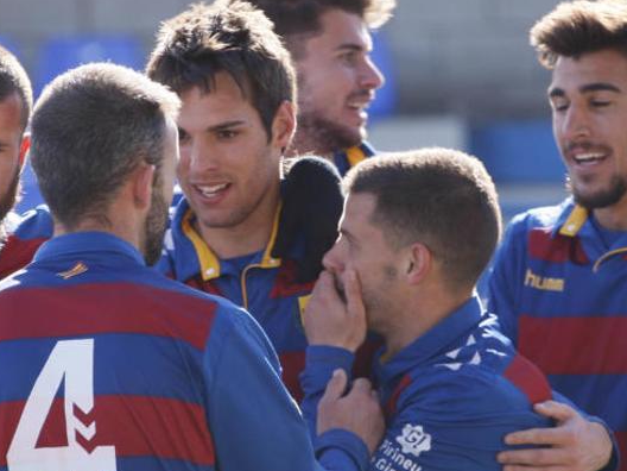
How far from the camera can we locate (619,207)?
6999 mm

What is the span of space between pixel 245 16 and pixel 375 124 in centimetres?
1177

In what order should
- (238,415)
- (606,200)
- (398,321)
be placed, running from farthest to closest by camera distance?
(606,200) → (398,321) → (238,415)

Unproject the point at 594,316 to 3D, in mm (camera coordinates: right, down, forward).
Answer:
(667, 193, 6798)

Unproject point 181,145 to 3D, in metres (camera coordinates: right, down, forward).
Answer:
(-0.29, -0.20, 6.30)

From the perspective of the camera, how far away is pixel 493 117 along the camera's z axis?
2010 cm

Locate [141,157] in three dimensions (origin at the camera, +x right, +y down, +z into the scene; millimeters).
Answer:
(-300, -136, 4995)

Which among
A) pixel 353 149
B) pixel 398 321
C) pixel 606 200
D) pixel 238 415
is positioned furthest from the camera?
pixel 353 149

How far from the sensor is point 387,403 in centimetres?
578

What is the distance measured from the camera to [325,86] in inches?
332

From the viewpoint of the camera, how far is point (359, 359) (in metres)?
6.10

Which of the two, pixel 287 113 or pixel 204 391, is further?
pixel 287 113

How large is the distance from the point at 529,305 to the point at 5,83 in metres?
1.44

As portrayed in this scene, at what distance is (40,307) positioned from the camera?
4.85 m

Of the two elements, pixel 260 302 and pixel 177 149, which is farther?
pixel 260 302

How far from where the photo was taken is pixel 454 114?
19697 millimetres

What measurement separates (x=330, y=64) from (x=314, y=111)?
0.51 ft

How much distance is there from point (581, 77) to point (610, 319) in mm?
674

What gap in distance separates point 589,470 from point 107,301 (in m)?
1.31

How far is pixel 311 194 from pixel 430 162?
62 centimetres

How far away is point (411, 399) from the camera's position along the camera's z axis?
566 centimetres

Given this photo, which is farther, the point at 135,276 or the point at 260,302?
the point at 260,302

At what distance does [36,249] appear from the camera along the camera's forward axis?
6.42 metres
